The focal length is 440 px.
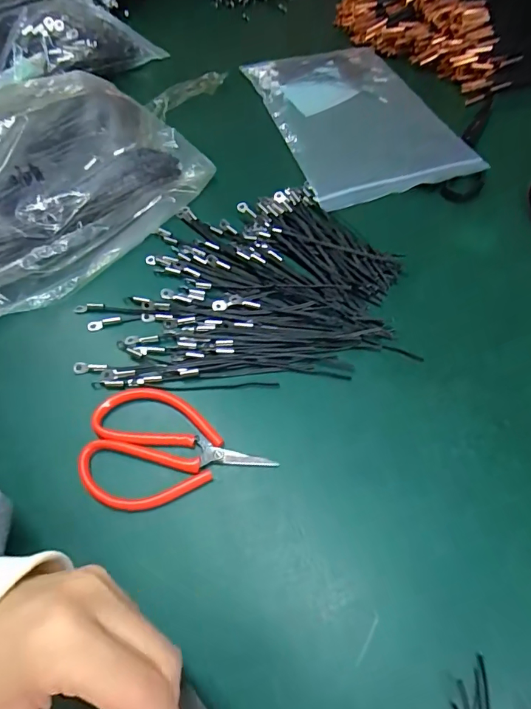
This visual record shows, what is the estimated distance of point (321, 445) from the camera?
0.277 metres

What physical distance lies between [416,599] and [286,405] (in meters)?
0.130

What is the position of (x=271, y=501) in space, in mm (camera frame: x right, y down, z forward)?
(3, 87, 261)

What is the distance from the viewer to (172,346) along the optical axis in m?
0.309

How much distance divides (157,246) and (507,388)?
0.921ft

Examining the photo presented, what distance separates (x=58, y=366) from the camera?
0.993 feet

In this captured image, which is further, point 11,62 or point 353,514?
point 11,62

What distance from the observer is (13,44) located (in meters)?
0.405

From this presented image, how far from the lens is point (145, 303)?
0.325 meters

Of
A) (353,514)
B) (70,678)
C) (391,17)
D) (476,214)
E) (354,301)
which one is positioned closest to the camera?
(70,678)

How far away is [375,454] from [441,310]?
12.6cm

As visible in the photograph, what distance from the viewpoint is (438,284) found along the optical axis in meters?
0.337

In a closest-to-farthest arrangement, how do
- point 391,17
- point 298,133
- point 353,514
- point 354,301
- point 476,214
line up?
point 353,514
point 354,301
point 476,214
point 298,133
point 391,17

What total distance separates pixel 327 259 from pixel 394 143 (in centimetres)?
16.5

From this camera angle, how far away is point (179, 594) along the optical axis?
23.8cm

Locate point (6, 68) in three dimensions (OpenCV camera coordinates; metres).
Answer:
(-0.243, -0.268, 0.411)

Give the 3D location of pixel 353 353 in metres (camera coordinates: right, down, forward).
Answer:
(0.062, -0.001, 0.307)

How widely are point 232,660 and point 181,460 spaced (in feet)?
0.349

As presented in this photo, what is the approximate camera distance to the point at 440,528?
0.835 ft

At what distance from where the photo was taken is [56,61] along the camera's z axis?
1.415 ft

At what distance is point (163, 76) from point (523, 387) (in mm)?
507

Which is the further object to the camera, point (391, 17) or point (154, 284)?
point (391, 17)

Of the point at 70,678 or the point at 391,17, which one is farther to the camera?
the point at 391,17
